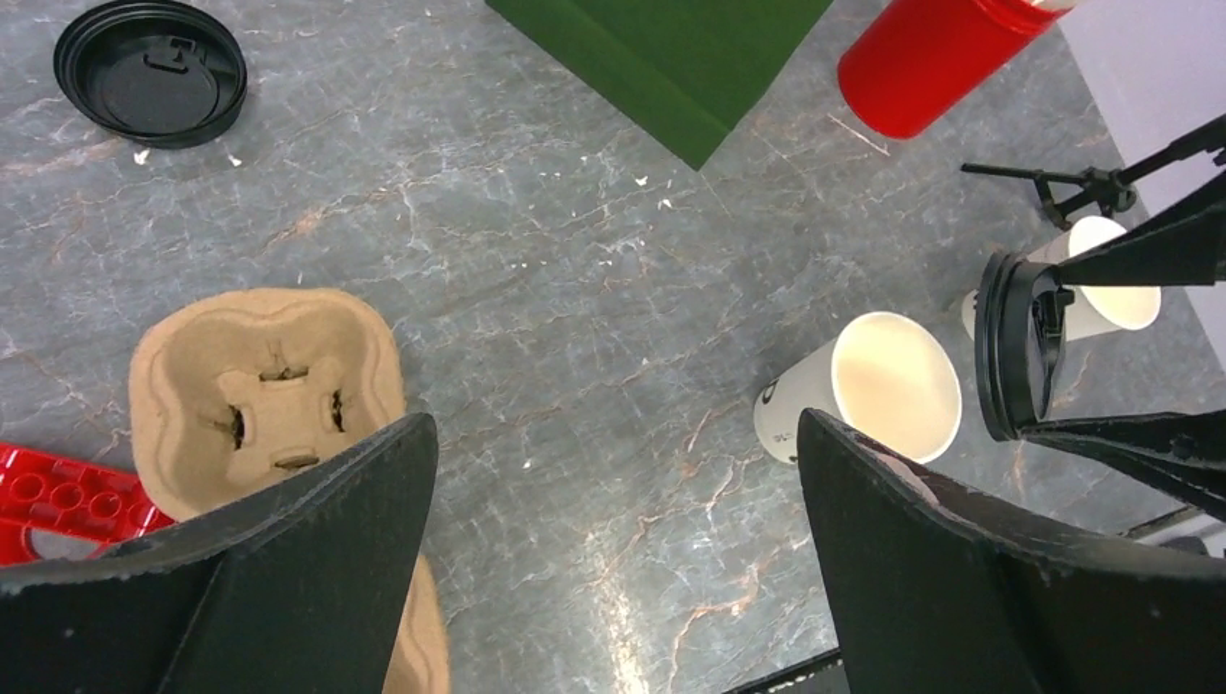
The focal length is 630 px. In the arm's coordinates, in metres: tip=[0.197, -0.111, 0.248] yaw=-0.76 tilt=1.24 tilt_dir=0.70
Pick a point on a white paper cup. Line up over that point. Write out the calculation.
White paper cup: at (879, 376)
Spot straight below the gripper: (490, 513)
Offset right in the picture ≈ 0.236 m
Offset up in the picture ≈ 0.085 m
Picture right, in the arm's axes = (cos(yaw), sin(yaw)) = (cos(-0.76), sin(-0.76)) = (0.725, -0.689)
Picture up, in the arm's axes = (-sin(yaw), cos(yaw)) = (0.689, 0.725)
Move = offset right · picture right + offset up · picture up = 0.236 · (0.725, -0.689) + 0.085 · (0.689, 0.725) = (0.230, -0.101) m
Goal = tip + move = (0.197, -0.111) + (0.230, -0.101) = (0.427, -0.212) m
Length of the move = √(0.230² + (-0.101)²) = 0.251 m
Lined up before moving (within 0.02 m)? 0.251 ≥ 0.02, so no
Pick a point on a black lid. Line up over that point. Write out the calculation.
Black lid: at (151, 68)
Spot straight below the gripper: (490, 513)
Offset right in the picture ≈ -0.218 m
Offset up in the picture ≈ 0.250 m
Picture right, in the arm's axes = (cos(yaw), sin(yaw)) = (cos(-0.76), sin(-0.76)) = (0.725, -0.689)
Picture up, in the arm's axes = (-sin(yaw), cos(yaw)) = (0.689, 0.725)
Move = offset right · picture right + offset up · picture up = -0.218 · (0.725, -0.689) + 0.250 · (0.689, 0.725) = (0.014, 0.331) m
Goal = tip + move = (0.197, -0.111) + (0.014, 0.331) = (0.211, 0.220) m
Length of the move = √(0.014² + 0.331²) = 0.331 m
Lined up before moving (within 0.02 m)? 0.331 ≥ 0.02, so no
